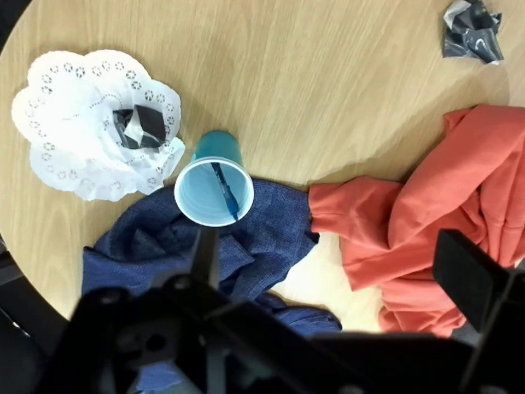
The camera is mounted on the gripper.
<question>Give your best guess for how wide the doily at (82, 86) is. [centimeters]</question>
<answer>22.2 cm</answer>
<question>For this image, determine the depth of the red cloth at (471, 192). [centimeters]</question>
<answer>57.9 cm</answer>
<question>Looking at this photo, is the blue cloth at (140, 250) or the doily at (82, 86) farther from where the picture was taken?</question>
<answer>the blue cloth</answer>
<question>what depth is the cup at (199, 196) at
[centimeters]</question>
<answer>54.4 cm</answer>
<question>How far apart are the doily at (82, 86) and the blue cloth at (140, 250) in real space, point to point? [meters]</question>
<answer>0.248 m</answer>
